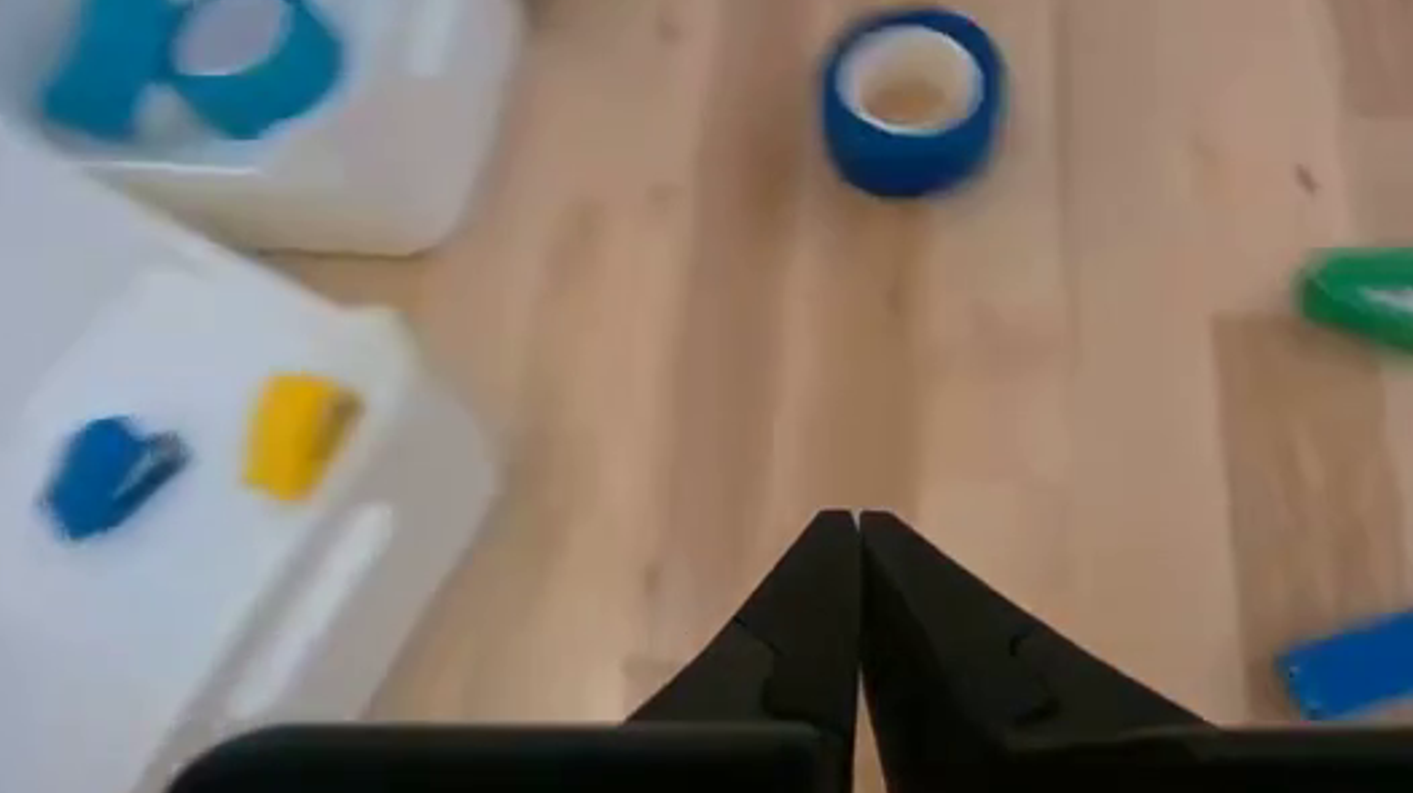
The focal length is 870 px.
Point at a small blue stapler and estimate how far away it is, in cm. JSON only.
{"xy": [1371, 662], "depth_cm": 21.2}
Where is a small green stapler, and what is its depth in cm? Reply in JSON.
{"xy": [1379, 294], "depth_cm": 25.2}
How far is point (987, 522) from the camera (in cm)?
25.6
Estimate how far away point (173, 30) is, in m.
0.321
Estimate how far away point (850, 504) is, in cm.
26.3
